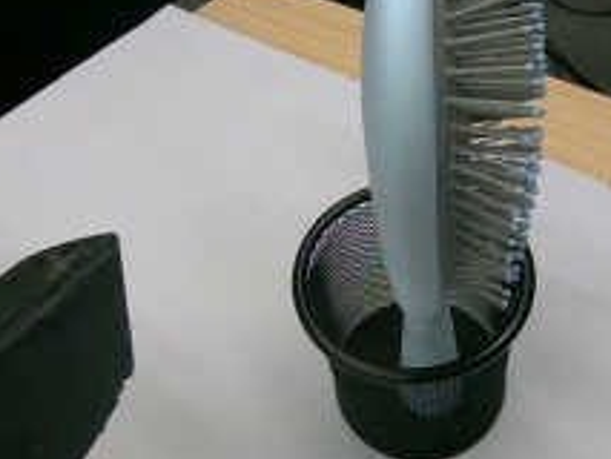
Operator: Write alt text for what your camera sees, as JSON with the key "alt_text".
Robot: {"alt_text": "A pale blue hairbrush standing handle-down in a black mesh cup on a white surface, with a dark gripper finger at the left."}
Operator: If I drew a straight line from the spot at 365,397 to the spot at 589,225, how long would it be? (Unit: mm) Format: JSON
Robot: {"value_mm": 179}
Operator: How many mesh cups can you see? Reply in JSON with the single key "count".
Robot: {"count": 1}
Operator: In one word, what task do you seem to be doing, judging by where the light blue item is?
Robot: Placing
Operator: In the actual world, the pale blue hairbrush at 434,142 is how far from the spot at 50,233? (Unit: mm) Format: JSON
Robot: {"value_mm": 332}
